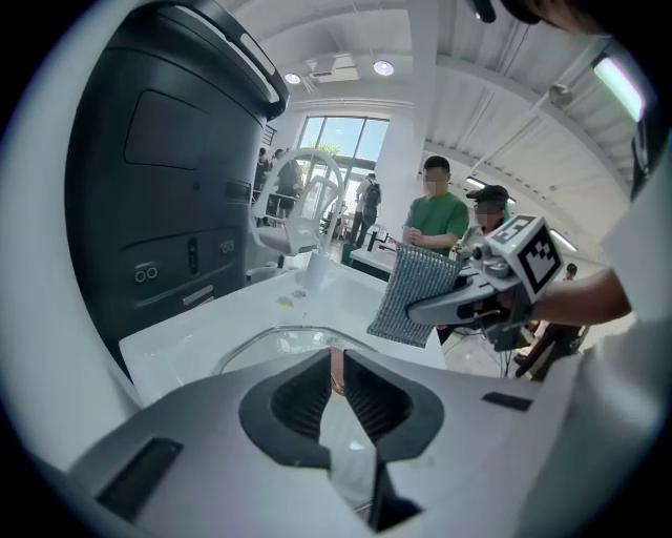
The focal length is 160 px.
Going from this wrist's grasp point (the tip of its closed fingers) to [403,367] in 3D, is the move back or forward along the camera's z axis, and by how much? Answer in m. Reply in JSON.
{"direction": "back", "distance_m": 0.037}

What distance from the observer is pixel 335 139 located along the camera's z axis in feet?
15.15

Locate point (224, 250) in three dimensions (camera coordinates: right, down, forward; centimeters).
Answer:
(-32.6, -5.2, 39.0)

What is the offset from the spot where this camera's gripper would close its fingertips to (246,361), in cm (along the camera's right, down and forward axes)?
(-15.6, 9.6, 10.0)

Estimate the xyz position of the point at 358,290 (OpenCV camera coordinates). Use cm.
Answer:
(7.7, 8.5, 60.9)

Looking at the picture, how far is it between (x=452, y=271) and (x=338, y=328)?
0.29 m

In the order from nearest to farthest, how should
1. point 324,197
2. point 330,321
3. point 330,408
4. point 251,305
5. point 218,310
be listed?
point 330,408
point 218,310
point 251,305
point 330,321
point 324,197

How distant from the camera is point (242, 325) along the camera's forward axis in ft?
0.84

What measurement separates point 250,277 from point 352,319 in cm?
122.9

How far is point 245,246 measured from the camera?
0.50 m

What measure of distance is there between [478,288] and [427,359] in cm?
25.3

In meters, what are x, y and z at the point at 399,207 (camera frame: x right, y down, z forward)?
(1.769, -1.793, 4.269)

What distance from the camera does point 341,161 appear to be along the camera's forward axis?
15.816 ft

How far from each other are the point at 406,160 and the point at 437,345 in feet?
16.68

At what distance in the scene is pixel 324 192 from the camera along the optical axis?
1050 mm

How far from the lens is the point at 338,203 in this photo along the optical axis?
0.41m

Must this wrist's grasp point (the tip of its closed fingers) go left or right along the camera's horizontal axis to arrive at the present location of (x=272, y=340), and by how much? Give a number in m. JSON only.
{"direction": "left", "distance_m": 0.132}

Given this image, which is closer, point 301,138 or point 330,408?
point 330,408

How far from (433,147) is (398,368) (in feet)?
12.44

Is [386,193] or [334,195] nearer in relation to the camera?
[334,195]

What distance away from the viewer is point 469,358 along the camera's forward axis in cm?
140.6

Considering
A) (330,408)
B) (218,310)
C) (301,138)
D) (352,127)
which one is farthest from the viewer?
(301,138)

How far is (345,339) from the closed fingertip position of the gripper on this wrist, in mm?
246

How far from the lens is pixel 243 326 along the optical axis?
253mm

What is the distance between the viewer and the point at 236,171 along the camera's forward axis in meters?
0.34

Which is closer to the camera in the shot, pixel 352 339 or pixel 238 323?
pixel 238 323

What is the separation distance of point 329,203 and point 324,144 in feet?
17.63
